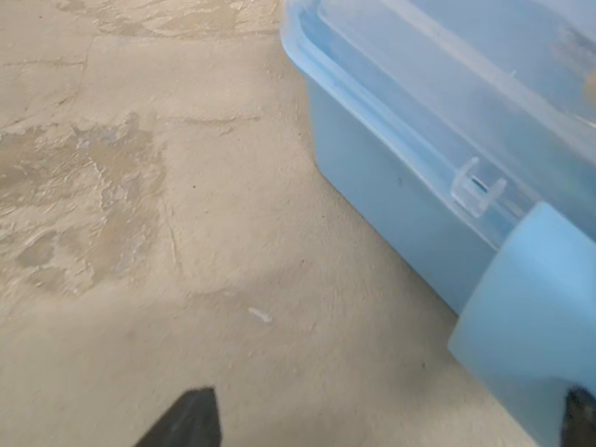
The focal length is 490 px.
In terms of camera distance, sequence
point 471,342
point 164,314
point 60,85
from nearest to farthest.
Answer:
point 471,342 → point 164,314 → point 60,85

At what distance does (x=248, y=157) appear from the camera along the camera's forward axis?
0.746 feet

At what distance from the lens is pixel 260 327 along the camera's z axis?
191 mm

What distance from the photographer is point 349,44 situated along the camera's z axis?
143 millimetres

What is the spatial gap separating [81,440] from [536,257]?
0.15m

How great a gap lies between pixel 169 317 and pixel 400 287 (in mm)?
84

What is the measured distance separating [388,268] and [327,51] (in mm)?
84

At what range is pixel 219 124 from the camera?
238mm

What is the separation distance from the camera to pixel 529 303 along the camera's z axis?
9.7cm

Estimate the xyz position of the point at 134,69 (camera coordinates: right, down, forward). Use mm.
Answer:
(-80, -74, 260)

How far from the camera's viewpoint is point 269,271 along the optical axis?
200 mm

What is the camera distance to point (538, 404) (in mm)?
108

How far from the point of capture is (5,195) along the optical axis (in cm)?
22.9

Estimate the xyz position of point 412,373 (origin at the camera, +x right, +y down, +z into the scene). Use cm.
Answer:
(4.1, 4.8, 17.7)

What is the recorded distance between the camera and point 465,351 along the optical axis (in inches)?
4.83

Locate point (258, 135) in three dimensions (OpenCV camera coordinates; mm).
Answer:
(-17, -39, 233)

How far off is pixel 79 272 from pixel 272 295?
72 millimetres

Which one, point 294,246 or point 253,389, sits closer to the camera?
point 253,389

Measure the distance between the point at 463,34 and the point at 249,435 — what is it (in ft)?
0.44

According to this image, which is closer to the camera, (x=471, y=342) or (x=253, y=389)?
(x=471, y=342)

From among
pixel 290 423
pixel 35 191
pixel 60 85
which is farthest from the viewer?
pixel 60 85

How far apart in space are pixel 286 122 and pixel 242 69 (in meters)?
0.04

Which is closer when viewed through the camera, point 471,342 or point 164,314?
point 471,342
